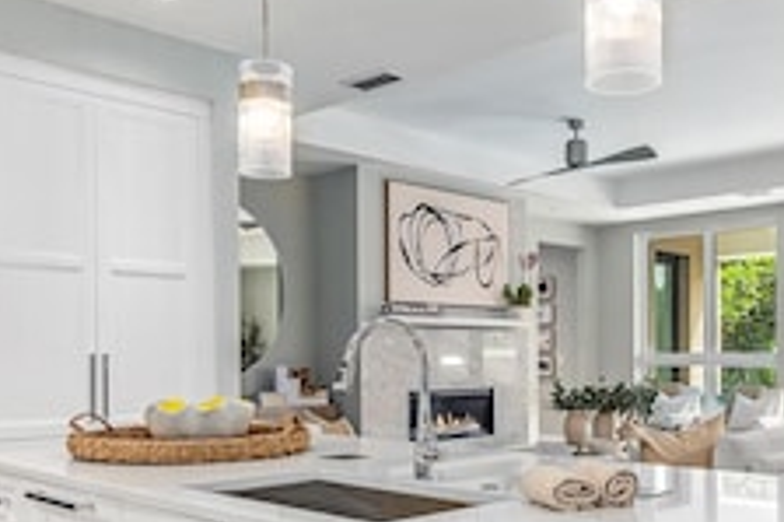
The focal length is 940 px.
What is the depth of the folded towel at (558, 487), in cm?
173.7
